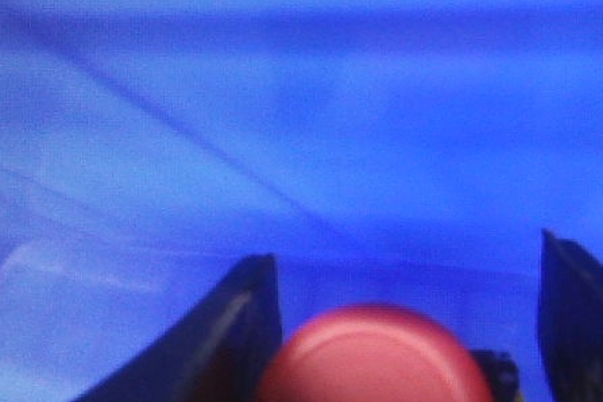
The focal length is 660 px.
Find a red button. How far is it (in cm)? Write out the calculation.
Location: (374, 379)
Edges: (262, 379), (483, 379)
Size in the image = 483 − 262 = 221 px
Actual size ≈ 3.4 cm
Depth = focal length × actual size ÷ size in the image = 660 × 3.4 ÷ 221 = 10.2 cm
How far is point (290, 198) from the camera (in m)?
0.144
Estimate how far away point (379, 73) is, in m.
0.086
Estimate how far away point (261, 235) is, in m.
0.178
